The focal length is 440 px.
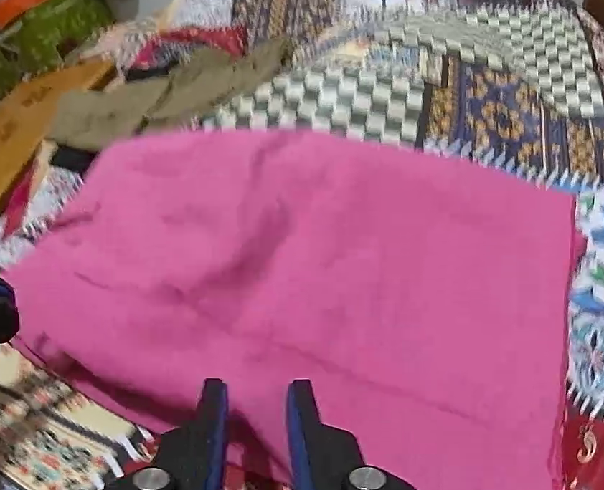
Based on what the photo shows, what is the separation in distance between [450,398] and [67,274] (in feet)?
0.67

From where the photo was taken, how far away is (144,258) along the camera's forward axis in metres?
0.22

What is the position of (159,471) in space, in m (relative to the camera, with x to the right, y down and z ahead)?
(-0.026, 0.042, 0.072)

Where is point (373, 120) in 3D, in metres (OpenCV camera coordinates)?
(0.062, -0.106, 0.365)

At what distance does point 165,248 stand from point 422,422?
150mm

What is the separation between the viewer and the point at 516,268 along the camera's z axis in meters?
0.23

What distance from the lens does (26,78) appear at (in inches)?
56.17

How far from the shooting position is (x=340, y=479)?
78 millimetres

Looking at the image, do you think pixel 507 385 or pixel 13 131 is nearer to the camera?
pixel 507 385

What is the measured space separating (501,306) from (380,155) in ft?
0.37

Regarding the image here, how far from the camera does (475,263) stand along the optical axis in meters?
0.23

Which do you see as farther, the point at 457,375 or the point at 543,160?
the point at 543,160

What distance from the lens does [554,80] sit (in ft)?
1.36

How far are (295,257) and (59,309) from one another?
0.12m

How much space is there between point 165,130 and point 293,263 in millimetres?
329

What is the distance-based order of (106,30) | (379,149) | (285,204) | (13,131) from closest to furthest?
(285,204)
(379,149)
(13,131)
(106,30)

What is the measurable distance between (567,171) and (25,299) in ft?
1.34

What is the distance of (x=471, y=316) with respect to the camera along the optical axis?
20.3 centimetres

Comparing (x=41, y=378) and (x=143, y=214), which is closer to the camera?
(x=41, y=378)

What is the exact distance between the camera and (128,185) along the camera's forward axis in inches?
10.67

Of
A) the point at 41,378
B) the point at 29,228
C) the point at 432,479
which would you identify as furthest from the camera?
the point at 29,228

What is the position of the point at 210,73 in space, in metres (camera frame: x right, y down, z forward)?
(-0.115, -0.228, 0.545)

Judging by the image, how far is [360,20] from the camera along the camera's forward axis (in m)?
0.57
